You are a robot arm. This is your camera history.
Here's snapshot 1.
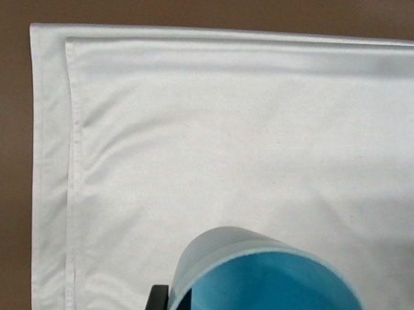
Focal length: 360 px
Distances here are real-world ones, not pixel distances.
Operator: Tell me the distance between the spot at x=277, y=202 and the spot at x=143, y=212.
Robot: About 16.2 centimeters
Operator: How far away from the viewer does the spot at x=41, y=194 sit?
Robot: About 41.3 centimeters
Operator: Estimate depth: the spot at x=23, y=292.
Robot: About 41.4 centimeters
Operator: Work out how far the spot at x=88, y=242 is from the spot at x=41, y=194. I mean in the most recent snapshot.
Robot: About 8.0 centimeters
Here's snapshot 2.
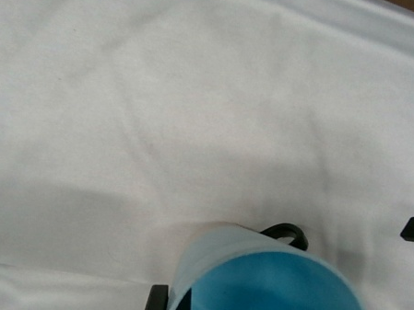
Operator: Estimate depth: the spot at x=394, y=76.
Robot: About 40.1 centimeters
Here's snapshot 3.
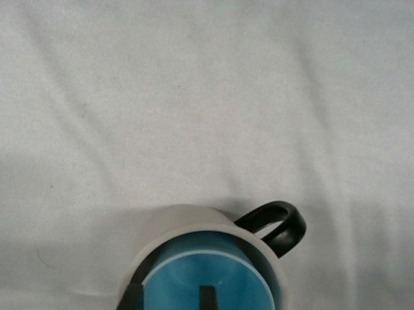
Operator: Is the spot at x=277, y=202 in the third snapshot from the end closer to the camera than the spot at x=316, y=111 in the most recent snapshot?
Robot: No
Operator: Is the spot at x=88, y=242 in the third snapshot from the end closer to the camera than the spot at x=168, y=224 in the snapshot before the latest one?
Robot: No
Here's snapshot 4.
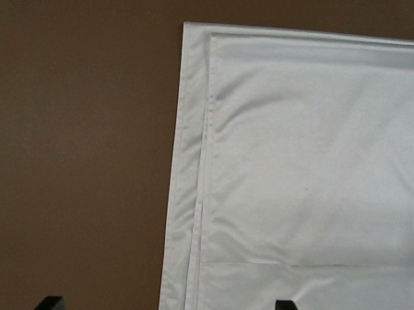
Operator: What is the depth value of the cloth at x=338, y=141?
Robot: About 56.9 centimeters
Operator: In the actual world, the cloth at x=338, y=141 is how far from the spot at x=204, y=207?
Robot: About 23.4 centimeters
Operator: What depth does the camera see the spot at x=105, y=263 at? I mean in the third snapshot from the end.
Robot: About 34.7 centimeters
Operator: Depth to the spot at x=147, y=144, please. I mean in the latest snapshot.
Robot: About 55.7 centimeters
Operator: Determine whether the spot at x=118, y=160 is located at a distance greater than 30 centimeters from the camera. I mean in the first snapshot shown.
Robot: Yes
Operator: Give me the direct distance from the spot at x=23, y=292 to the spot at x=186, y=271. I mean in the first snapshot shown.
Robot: About 36.5 centimeters
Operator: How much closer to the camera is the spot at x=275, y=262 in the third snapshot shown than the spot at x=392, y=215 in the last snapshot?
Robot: 37.0 centimeters
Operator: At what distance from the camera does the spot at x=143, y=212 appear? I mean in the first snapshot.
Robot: About 42.1 centimeters
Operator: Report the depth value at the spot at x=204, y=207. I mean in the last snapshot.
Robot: About 55.6 centimeters
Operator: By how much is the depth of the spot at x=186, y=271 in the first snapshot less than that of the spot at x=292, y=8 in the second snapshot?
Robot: 23.0 centimeters
